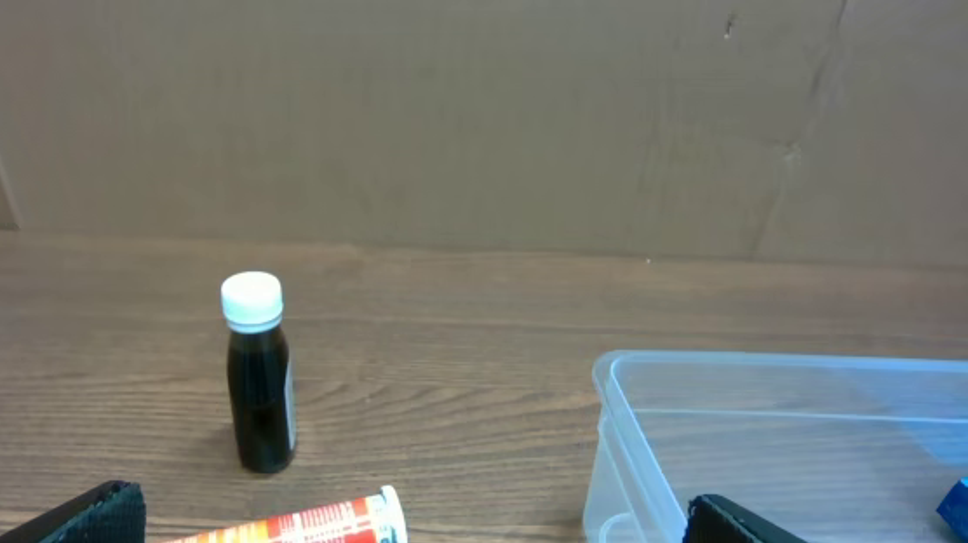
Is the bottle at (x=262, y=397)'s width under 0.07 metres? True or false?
true

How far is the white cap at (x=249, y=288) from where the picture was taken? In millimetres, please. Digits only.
285

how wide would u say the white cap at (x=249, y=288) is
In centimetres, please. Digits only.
2.9

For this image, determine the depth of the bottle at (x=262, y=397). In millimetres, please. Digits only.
298

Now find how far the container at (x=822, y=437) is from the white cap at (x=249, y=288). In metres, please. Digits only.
0.307

